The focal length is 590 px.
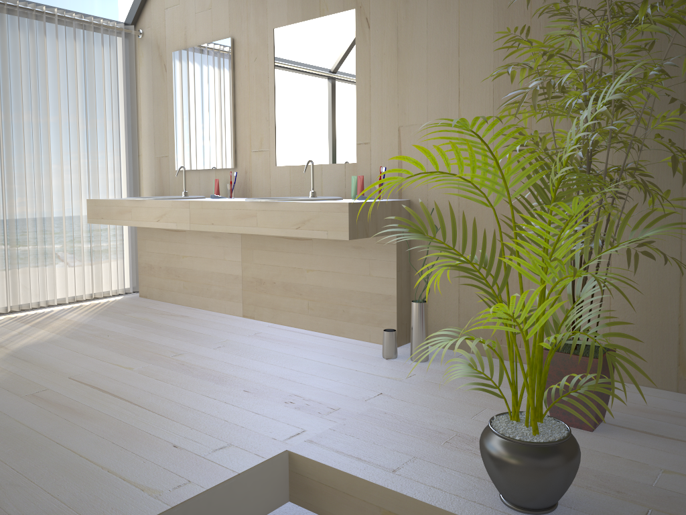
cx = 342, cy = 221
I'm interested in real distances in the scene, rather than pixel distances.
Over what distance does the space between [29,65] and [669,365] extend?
4134 mm

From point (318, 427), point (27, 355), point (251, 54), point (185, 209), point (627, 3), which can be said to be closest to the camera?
point (627, 3)

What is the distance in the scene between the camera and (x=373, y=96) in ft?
10.8

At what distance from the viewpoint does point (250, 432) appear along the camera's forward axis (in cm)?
206

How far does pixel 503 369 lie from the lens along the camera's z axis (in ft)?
5.52

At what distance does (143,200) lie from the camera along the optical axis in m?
3.82

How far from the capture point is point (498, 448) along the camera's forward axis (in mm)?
1518

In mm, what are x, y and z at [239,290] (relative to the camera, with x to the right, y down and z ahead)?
(-677, 450, 3881)

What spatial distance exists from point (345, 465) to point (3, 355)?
2152 millimetres

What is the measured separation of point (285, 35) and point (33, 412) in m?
2.50

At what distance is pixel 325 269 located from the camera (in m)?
3.40

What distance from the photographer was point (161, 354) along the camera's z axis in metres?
3.04

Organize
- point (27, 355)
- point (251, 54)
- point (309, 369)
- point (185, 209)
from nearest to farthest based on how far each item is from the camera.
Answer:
1. point (309, 369)
2. point (27, 355)
3. point (185, 209)
4. point (251, 54)

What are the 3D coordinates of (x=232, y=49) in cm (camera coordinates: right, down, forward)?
(-74, -115, 399)

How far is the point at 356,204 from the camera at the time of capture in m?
2.81

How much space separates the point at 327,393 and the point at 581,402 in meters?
0.98

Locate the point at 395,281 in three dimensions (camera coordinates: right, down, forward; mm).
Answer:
(275, 310, 3099)

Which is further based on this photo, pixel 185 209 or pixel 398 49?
pixel 185 209

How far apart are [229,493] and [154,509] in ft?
0.76

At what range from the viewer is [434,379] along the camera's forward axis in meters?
2.61

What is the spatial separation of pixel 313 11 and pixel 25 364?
246 centimetres

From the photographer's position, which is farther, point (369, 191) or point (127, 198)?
point (127, 198)

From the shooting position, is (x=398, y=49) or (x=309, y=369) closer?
(x=309, y=369)
